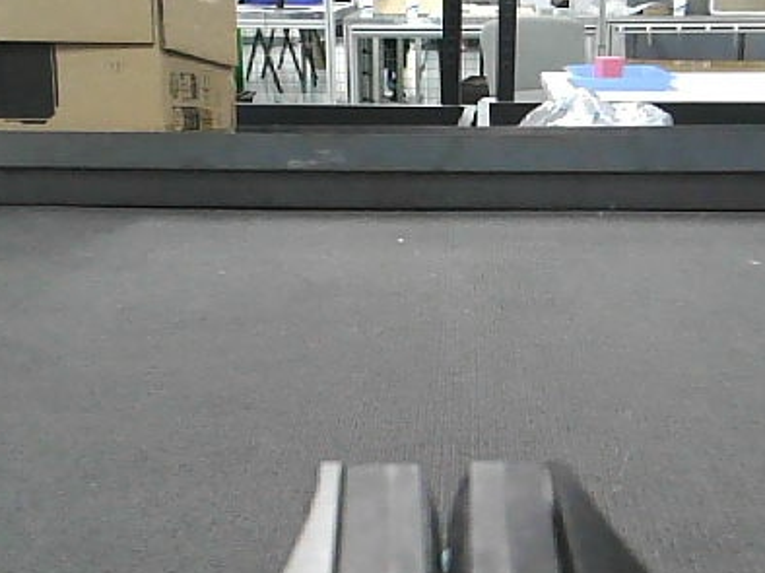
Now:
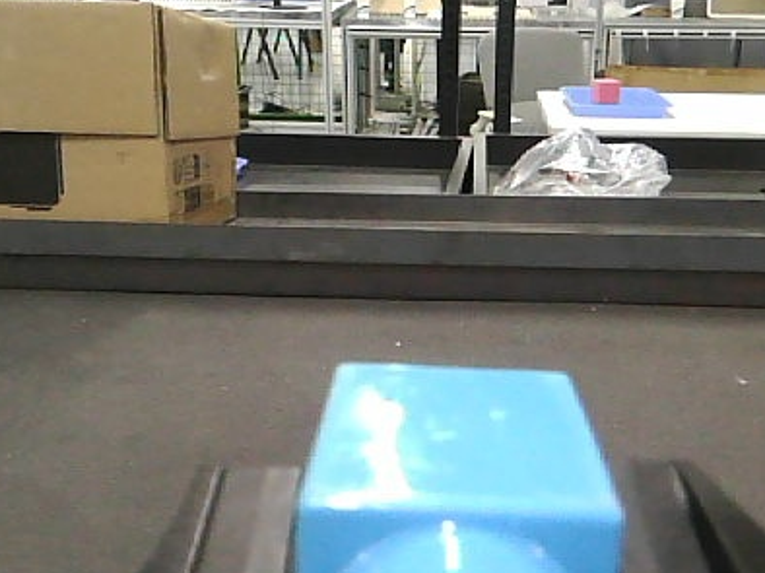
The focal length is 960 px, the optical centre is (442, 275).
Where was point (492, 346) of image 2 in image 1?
[497, 241]
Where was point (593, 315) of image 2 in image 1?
[600, 218]
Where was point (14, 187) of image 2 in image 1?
[9, 99]
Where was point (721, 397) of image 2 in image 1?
[734, 274]
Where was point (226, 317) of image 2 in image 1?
[224, 224]
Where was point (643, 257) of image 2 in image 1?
[651, 158]
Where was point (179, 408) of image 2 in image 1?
[175, 288]
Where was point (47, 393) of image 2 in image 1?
[39, 278]
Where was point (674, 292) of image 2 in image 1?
[683, 196]
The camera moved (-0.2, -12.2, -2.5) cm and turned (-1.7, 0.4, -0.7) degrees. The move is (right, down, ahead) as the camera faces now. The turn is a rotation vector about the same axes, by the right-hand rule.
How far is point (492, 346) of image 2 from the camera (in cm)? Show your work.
Same point in image 1: (497, 241)
Lens distortion: small
With the camera's turn undone = (497, 241) rotated by (1.7, -0.4, 0.7) degrees = (491, 213)
Disparity in y = 213 - 346 = -133 px
Pixels from centre = 213 - 275 = -62 px
Depth = (focal length * move down - pixels from centre * move ahead) / disparity = (960 * (-12.2) - (-62) * (-2.5)) / (-133) = (-11712 - 155) / (-133) = -11867 / (-133) = 89.2 cm
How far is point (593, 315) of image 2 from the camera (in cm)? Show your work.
Same point in image 1: (600, 218)
Lens distortion: small
With the camera's turn undone = (600, 218) rotated by (1.7, -0.4, 0.7) degrees = (594, 191)
Disparity in y = 191 - 315 = -124 px
Pixels from centre = 191 - 275 = -84 px
Depth = (focal length * move down - pixels from centre * move ahead) / disparity = (960 * (-12.2) - (-84) * (-2.5)) / (-124) = (-11712 - 210) / (-124) = -11922 / (-124) = 96.1 cm
